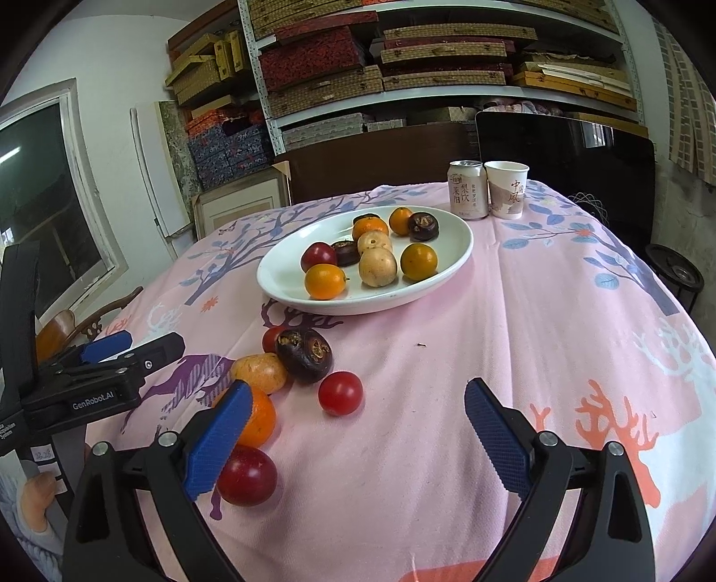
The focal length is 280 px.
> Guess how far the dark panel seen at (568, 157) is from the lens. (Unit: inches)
Around 30.2 in.
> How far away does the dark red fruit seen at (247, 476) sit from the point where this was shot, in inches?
Around 4.8 in.
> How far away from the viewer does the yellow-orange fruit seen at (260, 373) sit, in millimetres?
Around 182 mm.
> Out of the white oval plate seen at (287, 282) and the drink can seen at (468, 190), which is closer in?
The white oval plate.
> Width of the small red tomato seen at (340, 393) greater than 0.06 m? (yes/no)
No.
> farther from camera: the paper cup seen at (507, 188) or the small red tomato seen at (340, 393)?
The paper cup.
